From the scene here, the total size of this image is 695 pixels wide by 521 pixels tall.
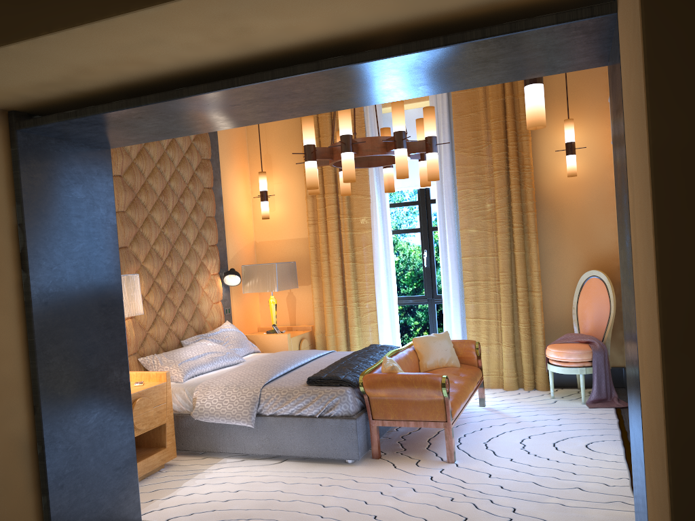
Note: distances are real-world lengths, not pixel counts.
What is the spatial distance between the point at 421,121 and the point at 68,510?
11.6ft

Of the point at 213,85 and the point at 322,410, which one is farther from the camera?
the point at 322,410

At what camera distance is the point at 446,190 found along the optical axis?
6.10 m

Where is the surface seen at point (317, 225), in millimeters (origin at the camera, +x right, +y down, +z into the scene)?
(-333, -525, 6639)

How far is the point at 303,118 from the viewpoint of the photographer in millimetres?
4325

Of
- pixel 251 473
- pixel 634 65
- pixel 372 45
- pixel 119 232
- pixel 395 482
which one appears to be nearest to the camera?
pixel 634 65

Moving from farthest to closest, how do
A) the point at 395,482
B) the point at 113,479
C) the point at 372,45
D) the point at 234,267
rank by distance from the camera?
the point at 234,267, the point at 395,482, the point at 113,479, the point at 372,45

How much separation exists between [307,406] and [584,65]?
2847 millimetres

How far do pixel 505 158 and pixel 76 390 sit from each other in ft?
14.5

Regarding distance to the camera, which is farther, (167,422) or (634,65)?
(167,422)

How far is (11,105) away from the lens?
2.59 metres

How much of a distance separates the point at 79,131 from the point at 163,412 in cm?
227

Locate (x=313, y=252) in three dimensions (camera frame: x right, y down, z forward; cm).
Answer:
(-37, -23, 662)

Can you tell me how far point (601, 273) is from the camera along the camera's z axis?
18.2ft

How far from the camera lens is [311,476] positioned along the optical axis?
13.1 feet

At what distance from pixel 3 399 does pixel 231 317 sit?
3863mm

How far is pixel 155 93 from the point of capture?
257 centimetres

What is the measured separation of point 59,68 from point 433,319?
5.05m

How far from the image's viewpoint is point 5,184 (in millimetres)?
2646

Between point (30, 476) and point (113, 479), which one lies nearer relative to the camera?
point (30, 476)

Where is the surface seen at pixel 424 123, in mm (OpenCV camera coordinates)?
(559, -1089, 4367)

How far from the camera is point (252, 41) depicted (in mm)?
2046

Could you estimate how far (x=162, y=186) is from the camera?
5411mm
